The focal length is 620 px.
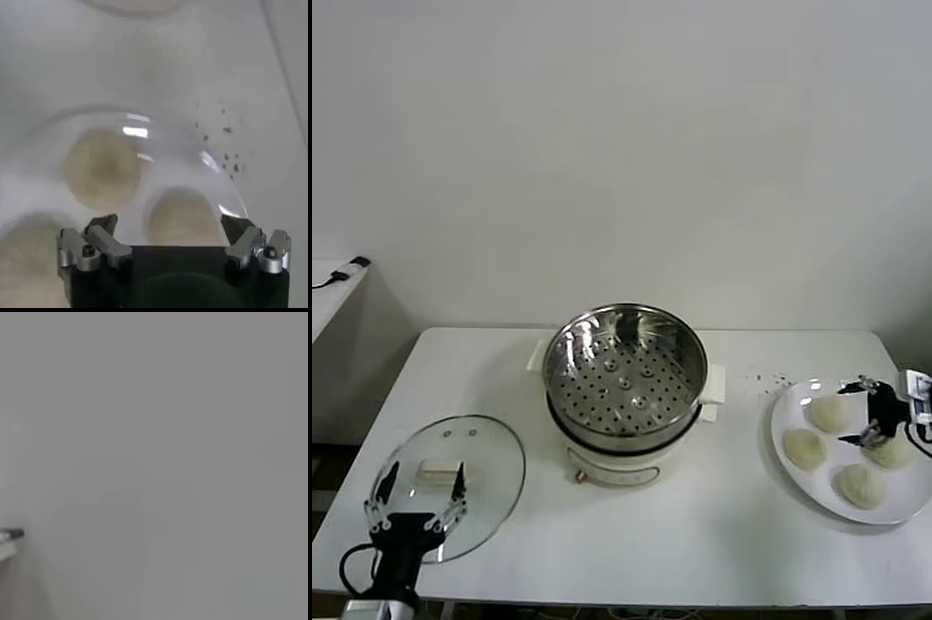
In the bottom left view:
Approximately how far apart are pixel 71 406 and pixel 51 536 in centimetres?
15.9

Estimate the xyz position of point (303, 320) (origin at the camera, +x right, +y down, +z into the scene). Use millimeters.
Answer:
(162, -156, 669)

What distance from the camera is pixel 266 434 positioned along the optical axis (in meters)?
0.689

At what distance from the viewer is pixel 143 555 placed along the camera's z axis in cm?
73.9

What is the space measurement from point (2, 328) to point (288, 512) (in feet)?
1.285

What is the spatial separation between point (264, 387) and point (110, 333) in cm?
18.4

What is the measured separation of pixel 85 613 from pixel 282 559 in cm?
25.4

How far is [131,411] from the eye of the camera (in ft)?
2.384

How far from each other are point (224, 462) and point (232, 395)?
0.075m

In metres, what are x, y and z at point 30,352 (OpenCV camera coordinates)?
(-0.138, -0.128, 0.752)

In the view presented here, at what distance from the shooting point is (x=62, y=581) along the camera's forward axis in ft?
2.515

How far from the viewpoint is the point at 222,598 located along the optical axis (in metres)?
0.719

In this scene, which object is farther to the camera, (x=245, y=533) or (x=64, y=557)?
(x=64, y=557)

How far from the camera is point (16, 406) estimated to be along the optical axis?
2.501ft

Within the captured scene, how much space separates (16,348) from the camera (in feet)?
2.482

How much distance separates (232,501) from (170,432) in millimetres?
106

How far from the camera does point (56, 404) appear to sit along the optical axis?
0.749m

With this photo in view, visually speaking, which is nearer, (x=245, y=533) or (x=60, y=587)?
(x=245, y=533)

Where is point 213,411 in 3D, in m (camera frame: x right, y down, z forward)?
(0.069, -0.060, 0.703)

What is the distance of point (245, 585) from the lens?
711 mm
